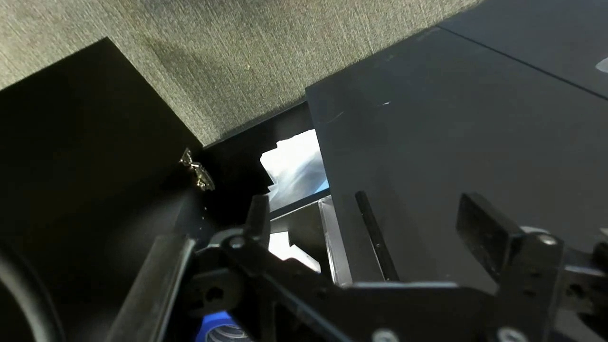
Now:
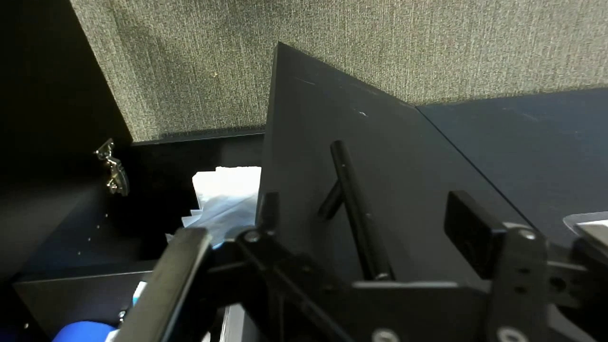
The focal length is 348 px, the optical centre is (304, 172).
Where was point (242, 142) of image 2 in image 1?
[289, 115]
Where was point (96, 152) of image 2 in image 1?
[180, 160]
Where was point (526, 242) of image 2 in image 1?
on the gripper
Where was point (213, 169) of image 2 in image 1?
[274, 146]
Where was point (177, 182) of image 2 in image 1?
[248, 168]
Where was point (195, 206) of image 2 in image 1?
[270, 182]
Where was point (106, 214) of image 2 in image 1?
[205, 207]
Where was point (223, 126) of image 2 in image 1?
[269, 108]
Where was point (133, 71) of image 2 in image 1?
[182, 89]
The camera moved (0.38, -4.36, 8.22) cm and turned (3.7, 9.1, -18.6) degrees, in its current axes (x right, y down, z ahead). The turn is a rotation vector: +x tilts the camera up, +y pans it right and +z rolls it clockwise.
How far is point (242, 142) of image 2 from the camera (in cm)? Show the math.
Same point in image 1: (289, 115)
Lens distortion: small
With the camera's turn undone = (289, 115) rotated by (-3.7, -9.1, 18.6) degrees = (250, 126)
Shift in y = 126 − 142 = -16 px
Pixels from centre = 126 − 172 = -46 px
Depth = (focal length × move down − pixels from centre × move ahead) / shift = (348 × (-4.36) − (-46) × 8.22) / (-16) = (-1517.28 − (-378.12)) / (-16) = -1139.16 / (-16) = 71.2 cm
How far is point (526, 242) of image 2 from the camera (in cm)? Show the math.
Same point in image 1: it moves with the camera, so can't triangulate
Depth ≈ 11.4 cm
